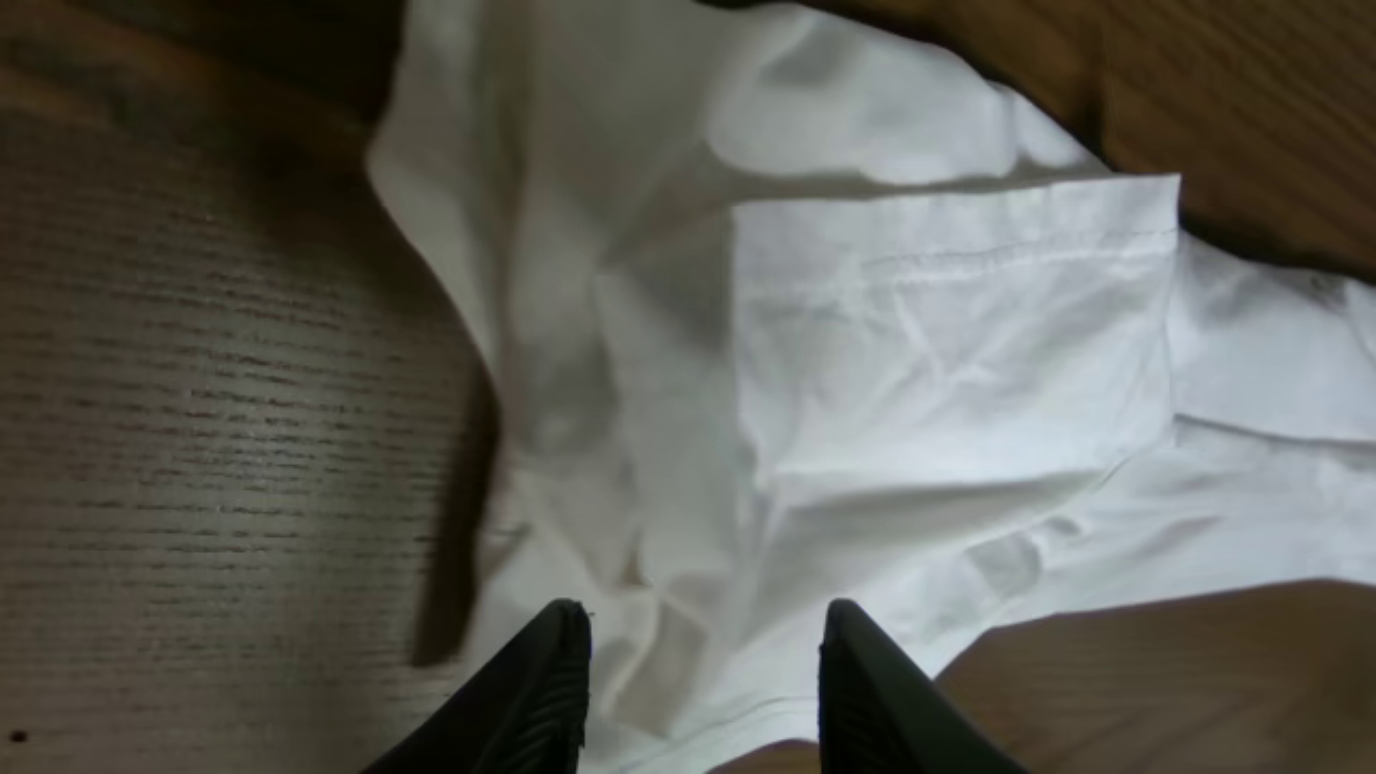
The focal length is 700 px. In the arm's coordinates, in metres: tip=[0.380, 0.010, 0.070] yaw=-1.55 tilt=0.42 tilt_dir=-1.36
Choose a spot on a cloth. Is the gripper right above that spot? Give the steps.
Cloth: at (895, 383)
Where the gripper would land: (555, 421)
Error right in the image ≈ 0.088 m
Error up in the image ≈ 0.000 m
Image right, in the arm's axes = (cos(yaw), sin(yaw)) = (cos(-1.55), sin(-1.55)) = (0.021, -1.000)
Image up, in the arm's axes = (-sin(yaw), cos(yaw)) = (1.000, 0.021)
Move = error right × image right + error up × image up = 0.088 × (0.021, -1.000) + 0.000 × (1.000, 0.021) = (0.002, -0.088) m
Target = tip + move = (0.380, 0.010) + (0.002, -0.088) = (0.382, -0.078) m
Length of the move = √(0.002² + (-0.088)²) = 0.088 m
Lined up (within 0.02 m)? 0.088 ≥ 0.02, so no
